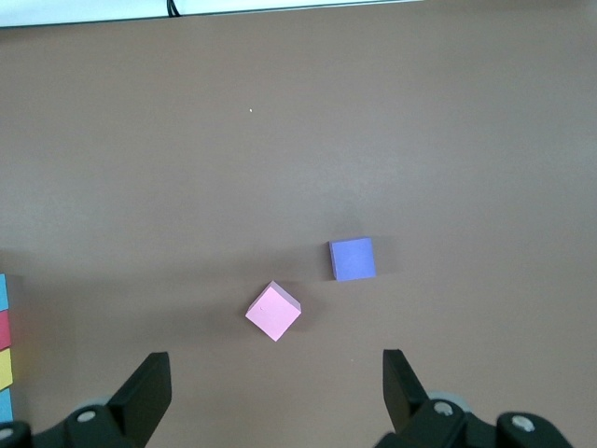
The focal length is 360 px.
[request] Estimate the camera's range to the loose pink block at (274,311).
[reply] Approximately 21.5 inches
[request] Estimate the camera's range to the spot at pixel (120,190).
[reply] Approximately 23.5 inches
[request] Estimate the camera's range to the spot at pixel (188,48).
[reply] Approximately 23.3 inches
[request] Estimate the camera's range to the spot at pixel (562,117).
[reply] Approximately 23.8 inches
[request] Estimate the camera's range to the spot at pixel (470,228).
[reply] Approximately 23.9 inches
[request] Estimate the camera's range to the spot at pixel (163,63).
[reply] Approximately 23.3 inches
